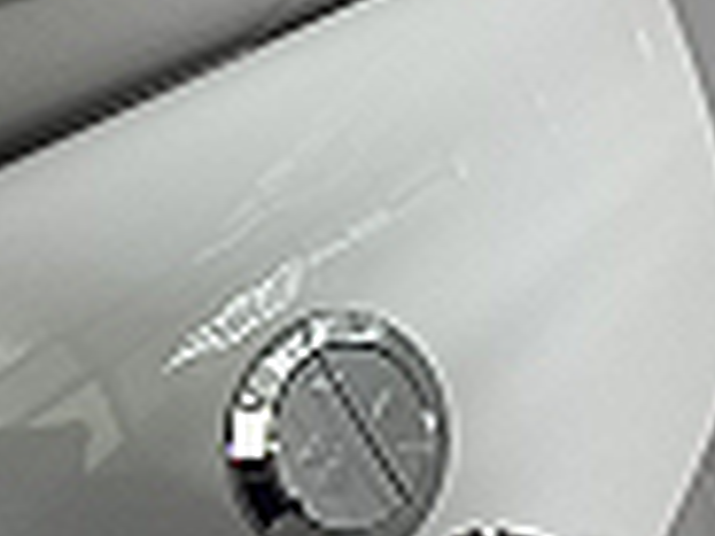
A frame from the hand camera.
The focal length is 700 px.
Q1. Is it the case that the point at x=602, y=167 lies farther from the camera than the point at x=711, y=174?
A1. No.

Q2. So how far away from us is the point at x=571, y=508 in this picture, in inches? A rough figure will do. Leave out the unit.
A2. 8

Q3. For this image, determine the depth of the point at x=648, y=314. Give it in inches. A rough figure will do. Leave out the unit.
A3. 10

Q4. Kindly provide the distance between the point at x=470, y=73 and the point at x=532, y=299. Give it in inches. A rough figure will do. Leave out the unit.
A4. 3

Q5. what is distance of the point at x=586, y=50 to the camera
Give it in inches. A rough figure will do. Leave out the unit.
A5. 10

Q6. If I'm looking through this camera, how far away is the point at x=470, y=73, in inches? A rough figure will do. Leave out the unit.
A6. 9

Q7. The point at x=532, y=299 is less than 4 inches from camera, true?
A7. No.

